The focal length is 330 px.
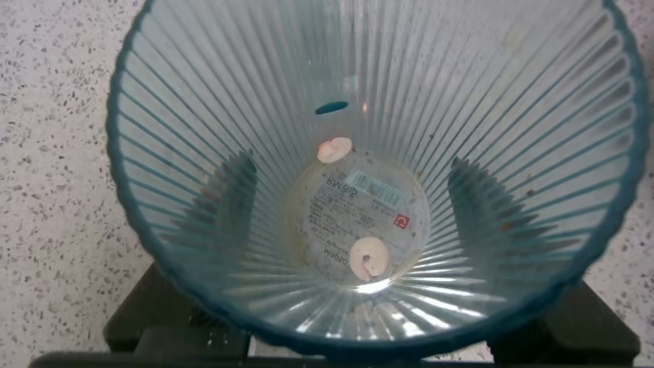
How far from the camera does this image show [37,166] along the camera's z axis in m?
0.204

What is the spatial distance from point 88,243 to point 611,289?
30.3 centimetres

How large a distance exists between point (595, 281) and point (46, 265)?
1.046 feet

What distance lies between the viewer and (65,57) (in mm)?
214

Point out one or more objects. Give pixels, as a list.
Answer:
- almost-empty cup [369, 175]

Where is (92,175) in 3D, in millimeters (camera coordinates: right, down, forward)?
(-141, -5, 202)

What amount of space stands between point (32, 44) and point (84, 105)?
0.058m

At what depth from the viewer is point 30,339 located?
190 mm

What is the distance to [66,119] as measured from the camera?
0.681 ft

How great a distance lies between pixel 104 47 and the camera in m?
0.214

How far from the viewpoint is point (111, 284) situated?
0.192m

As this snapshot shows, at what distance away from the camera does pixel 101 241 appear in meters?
0.196

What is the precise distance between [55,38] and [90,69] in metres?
0.034

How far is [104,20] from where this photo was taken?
217 millimetres

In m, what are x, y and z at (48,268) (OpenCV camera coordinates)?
(-0.162, 0.051, 0.195)
